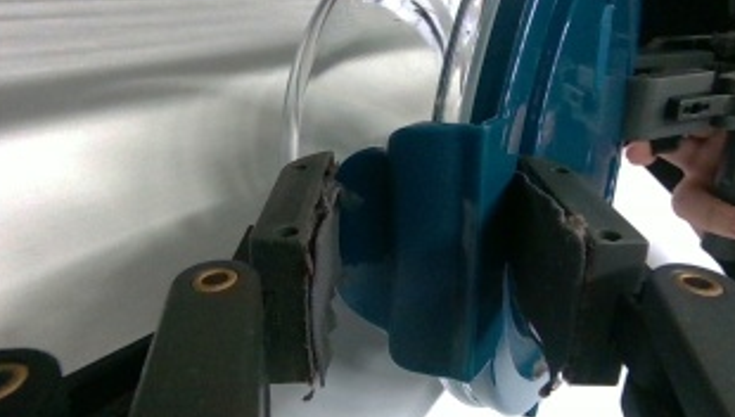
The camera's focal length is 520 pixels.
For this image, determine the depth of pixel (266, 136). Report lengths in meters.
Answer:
0.205
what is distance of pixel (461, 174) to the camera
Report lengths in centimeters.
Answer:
9.1
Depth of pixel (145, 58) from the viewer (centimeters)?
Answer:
19.4
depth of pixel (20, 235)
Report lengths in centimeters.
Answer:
13.3
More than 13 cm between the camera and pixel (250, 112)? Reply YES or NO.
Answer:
YES
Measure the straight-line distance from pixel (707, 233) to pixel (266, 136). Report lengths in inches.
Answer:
9.1
